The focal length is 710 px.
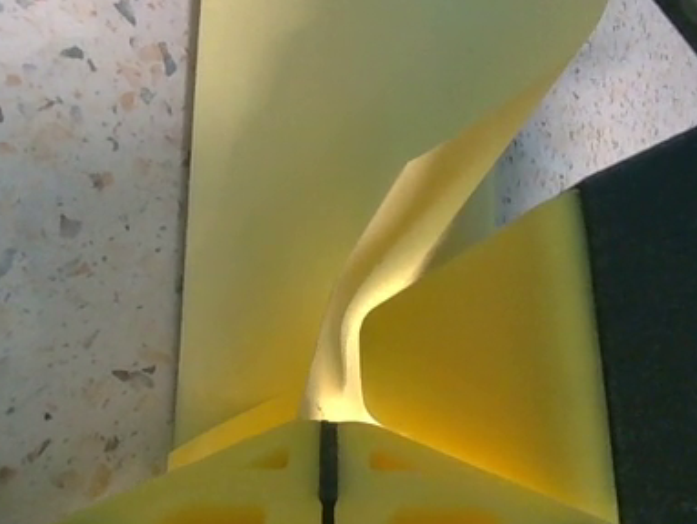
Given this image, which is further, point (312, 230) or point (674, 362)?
point (312, 230)

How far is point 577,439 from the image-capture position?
0.244 feet

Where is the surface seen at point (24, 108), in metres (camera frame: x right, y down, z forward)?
(-0.039, -0.018, 0.082)

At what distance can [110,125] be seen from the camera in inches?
3.57

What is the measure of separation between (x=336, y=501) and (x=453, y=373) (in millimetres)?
23

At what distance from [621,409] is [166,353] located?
59mm

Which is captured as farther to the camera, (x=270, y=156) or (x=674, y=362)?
(x=270, y=156)

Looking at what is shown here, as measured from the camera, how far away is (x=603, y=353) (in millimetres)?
74

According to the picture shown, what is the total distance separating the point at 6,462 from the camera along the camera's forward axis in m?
0.083

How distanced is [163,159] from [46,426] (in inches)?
1.48

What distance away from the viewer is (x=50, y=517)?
0.088 m

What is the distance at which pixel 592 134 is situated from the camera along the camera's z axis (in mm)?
222

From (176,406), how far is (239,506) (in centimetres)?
3.3

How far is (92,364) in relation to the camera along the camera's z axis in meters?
0.091

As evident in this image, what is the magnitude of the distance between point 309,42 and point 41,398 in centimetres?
7.1

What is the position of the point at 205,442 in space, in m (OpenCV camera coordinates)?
(-0.021, 0.026, 0.105)

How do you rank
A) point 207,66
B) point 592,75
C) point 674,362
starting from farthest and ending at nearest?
1. point 592,75
2. point 207,66
3. point 674,362

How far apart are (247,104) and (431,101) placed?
5.2 cm

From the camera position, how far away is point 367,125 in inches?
5.21

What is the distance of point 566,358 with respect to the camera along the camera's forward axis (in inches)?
2.94

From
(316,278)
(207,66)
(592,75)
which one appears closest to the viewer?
(207,66)

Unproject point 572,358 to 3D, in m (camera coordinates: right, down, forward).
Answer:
(0.023, 0.010, 0.074)
